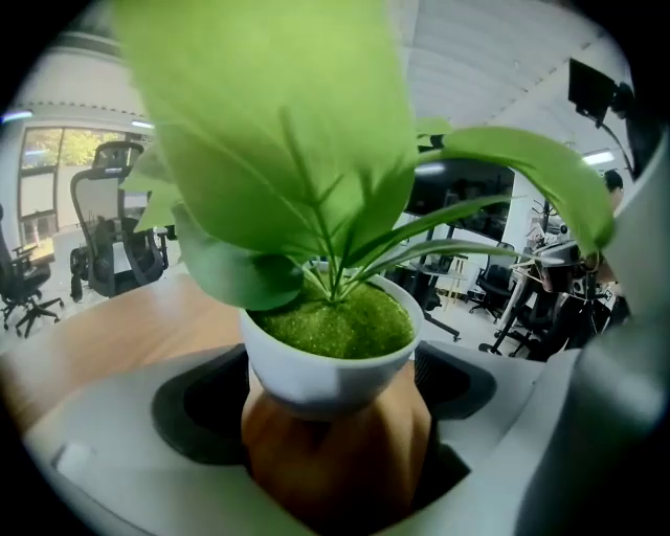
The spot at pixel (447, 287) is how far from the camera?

Estimated at 207.4 centimeters.

